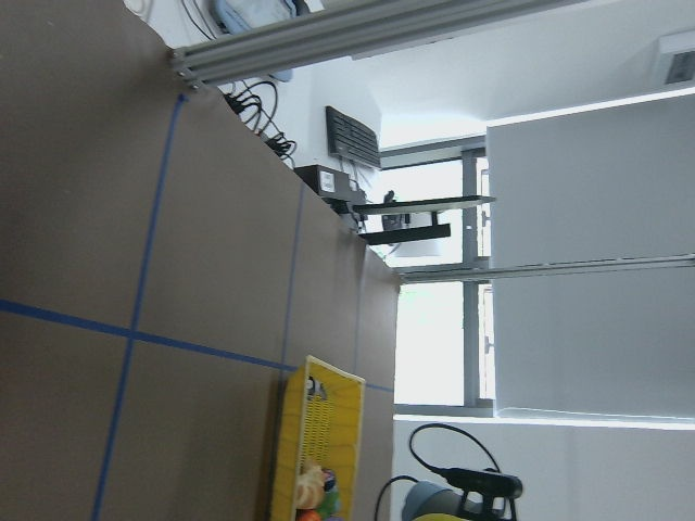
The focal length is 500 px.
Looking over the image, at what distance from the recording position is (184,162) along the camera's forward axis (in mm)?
726

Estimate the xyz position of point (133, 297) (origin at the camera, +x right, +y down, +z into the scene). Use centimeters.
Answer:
(-26.5, 4.4, 62.3)

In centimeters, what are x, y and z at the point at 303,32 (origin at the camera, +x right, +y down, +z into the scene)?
(-5.6, -29.2, 63.7)

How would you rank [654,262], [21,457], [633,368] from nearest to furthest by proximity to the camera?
1. [21,457]
2. [654,262]
3. [633,368]

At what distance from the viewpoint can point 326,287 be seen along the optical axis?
3.852 ft

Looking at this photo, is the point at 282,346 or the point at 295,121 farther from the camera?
the point at 295,121

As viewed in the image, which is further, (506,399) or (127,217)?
(506,399)

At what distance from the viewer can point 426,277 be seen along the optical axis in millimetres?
1740

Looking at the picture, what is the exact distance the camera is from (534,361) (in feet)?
8.81

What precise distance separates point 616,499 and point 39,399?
8.375 feet

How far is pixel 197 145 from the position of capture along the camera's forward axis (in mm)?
756

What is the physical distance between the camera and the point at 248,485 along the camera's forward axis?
83.5 cm

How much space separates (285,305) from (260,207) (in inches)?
7.88

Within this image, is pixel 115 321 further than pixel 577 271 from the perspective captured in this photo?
No

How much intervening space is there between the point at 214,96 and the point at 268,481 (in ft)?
2.18

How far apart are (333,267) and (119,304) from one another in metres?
0.66

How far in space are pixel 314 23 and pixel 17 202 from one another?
15.49 inches

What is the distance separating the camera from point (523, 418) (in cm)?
261.9

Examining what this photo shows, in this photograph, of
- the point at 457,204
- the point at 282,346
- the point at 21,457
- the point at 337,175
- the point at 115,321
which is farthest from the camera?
the point at 337,175

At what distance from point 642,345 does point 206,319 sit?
2475 mm

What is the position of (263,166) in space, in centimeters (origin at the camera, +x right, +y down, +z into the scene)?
(-15.6, -17.8, 93.5)

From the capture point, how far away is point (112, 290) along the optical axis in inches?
23.37

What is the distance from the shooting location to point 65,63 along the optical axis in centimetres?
55.0
